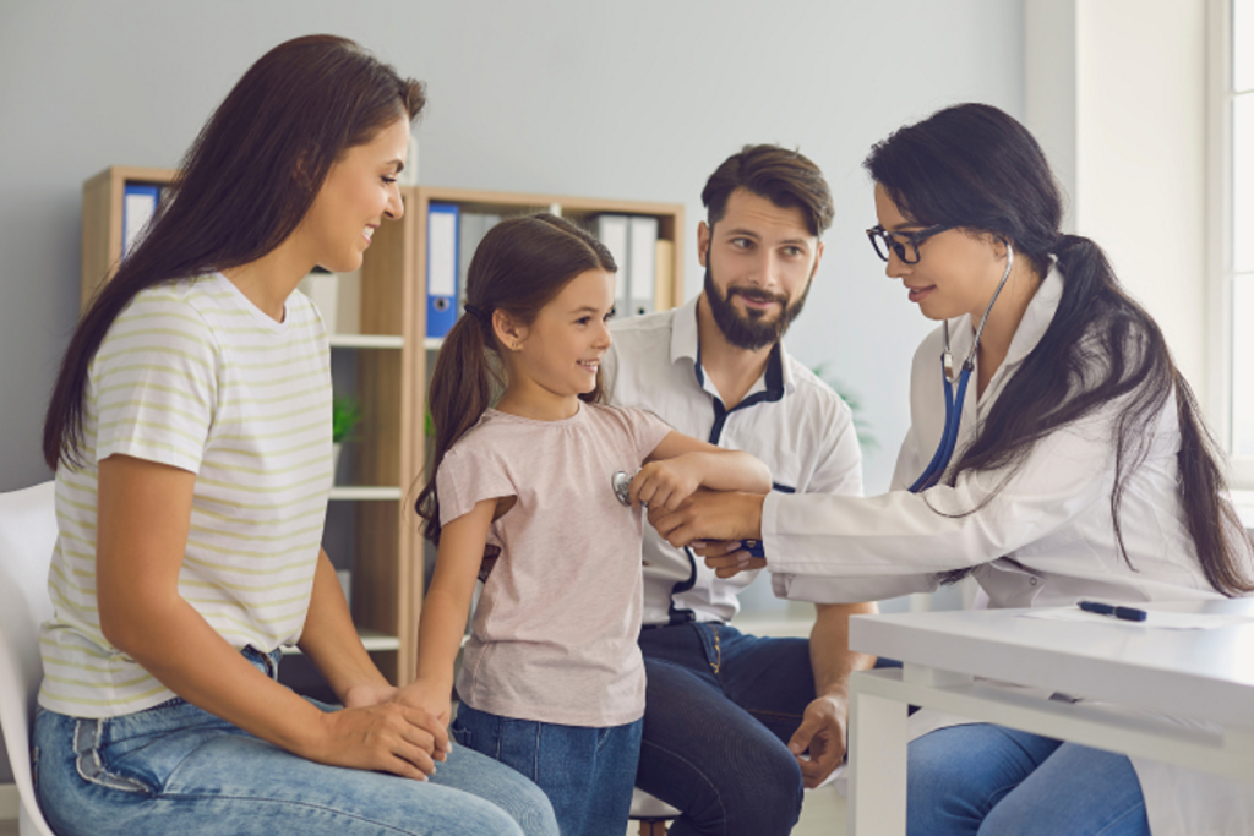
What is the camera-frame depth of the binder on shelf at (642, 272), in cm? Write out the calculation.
Edge pixels: (643, 217), (641, 312)
Real size across the line of sight ≈ 25.8 cm
Size in pixels = √((643 − 641)² + (312 − 217)²) = 95 px
Focal length ≈ 1120 px
Depth = focal length × real size / size in pixels = 1120 × 25.8 / 95 = 304.2 cm
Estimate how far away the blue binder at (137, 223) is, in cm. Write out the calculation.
Edge pixels: (129, 182), (125, 258)
Real size across the line of sight ≈ 17.9 cm
Size in pixels = √((129 − 125)² + (258 − 182)²) = 76 px
Depth = focal length × real size / size in pixels = 1120 × 17.9 / 76 = 263.8 cm
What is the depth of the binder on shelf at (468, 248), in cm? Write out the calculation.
Edge pixels: (498, 214), (458, 302)
Real size across the line of sight ≈ 25.1 cm
Size in pixels = √((498 − 458)² + (302 − 214)²) = 97 px
Depth = focal length × real size / size in pixels = 1120 × 25.1 / 97 = 289.8 cm
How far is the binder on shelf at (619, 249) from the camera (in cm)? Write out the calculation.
Edge pixels: (615, 215), (615, 318)
Real size across the line of sight ≈ 27.6 cm
Size in pixels = 318 − 215 = 103 px
Depth = focal length × real size / size in pixels = 1120 × 27.6 / 103 = 300.1 cm
